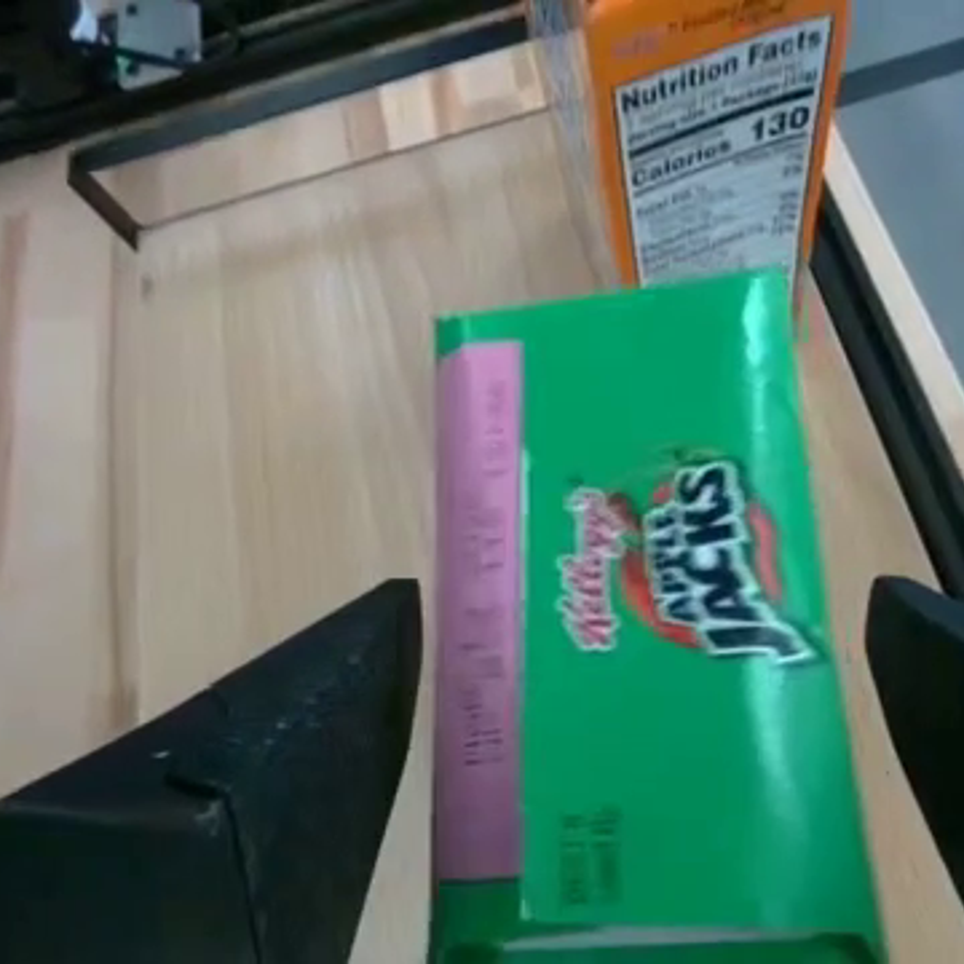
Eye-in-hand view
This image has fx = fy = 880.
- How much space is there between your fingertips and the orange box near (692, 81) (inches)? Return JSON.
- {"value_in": 3.4}
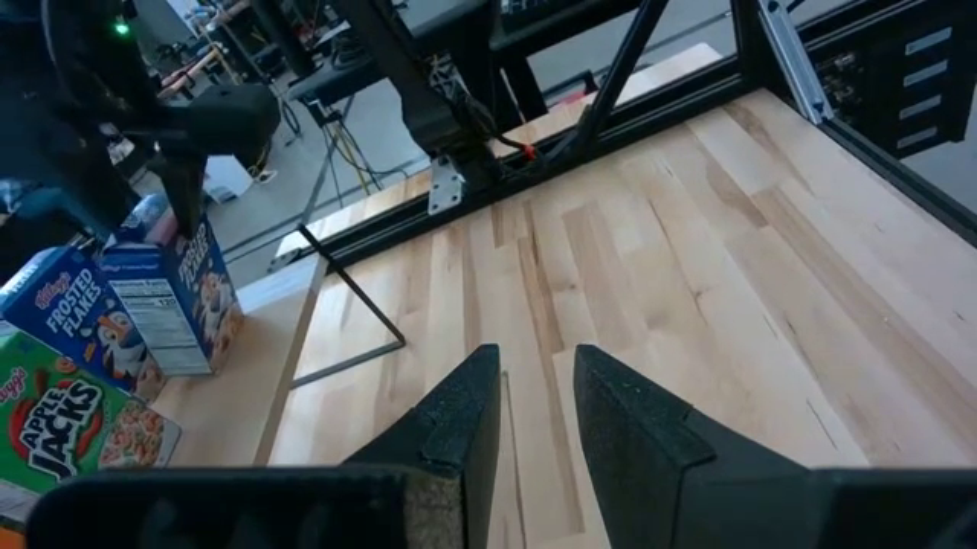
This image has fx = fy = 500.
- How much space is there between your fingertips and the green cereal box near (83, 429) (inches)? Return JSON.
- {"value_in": 12.9}
